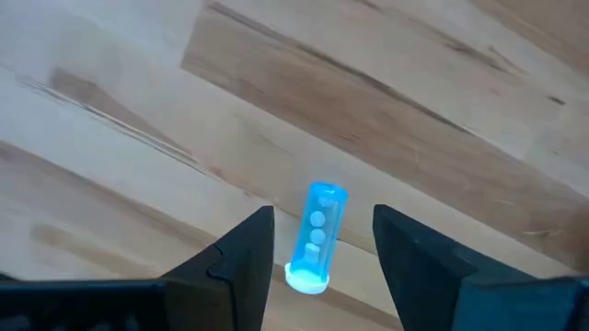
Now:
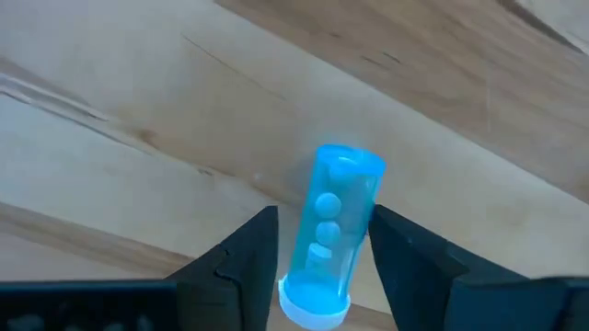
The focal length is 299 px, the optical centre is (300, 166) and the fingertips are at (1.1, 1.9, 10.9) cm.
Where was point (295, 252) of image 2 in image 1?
[297, 248]
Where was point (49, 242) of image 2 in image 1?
[161, 228]
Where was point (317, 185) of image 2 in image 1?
[311, 206]
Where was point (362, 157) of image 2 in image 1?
[336, 190]
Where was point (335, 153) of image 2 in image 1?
[320, 187]
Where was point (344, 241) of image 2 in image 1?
[326, 241]
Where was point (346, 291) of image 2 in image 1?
[327, 272]
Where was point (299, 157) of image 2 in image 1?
[301, 189]
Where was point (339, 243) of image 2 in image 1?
[323, 243]
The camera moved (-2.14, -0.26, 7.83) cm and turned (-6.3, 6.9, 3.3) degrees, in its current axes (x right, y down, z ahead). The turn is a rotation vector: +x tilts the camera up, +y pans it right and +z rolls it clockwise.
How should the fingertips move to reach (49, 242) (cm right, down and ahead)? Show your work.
Same point in image 1: (161, 228)
Lens distortion: small
With the camera's turn undone = (161, 228) rotated by (6.3, -6.9, -3.3) degrees = (121, 207)
Parallax in x = 121 - 49 = 72 px
Pixels from centre = 121 - 300 = -179 px
Depth = (focal length * move right - pixels from centre * move ahead) / parallax = (299 * (-2.14) - (-179) * 7.83) / 72 = (-639.86 - (-1401.57)) / 72 = 761.71 / 72 = 10.6 cm
Right of the camera = (x - centre x) * depth / focal length = (49 - 300) * 10.6 / 299 = -8.9 cm
Down from the camera = (y - centre y) * depth / focal length = (242 - 166) * 10.6 / 299 = 2.7 cm
From the fingertips = (right, down, depth) - fingertips = (-8.9, 2.7, 10.6) - (1.1, 1.9, 10.9) = (-10.0, 0.8, -0.3) cm
Between the fingers? no
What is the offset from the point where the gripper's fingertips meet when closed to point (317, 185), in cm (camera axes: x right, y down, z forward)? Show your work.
Same point in image 1: (311, 206)
Lens distortion: small
With the camera's turn undone = (311, 206) rotated by (6.3, -6.9, -3.3) degrees = (276, 173)
Parallax in x = 276 - 317 = -41 px
Pixels from centre = 276 - 300 = -24 px
Depth = (focal length * move right - pixels from centre * move ahead) / parallax = (299 * (-2.14) - (-24) * 7.83) / (-41) = (-639.86 - (-187.92)) / (-41) = -451.94 / (-41) = 11.0 cm
Right of the camera = (x - centre x) * depth / focal length = (317 - 300) * 11.0 / 299 = 0.6 cm
Down from the camera = (y - centre y) * depth / focal length = (185 - 166) * 11.0 / 299 = 0.7 cm
From the fingertips = (right, down, depth) - fingertips = (0.6, 0.7, 11.0) - (1.1, 1.9, 10.9) = (-0.5, -1.2, 0.1) cm
Between the fingers? maybe
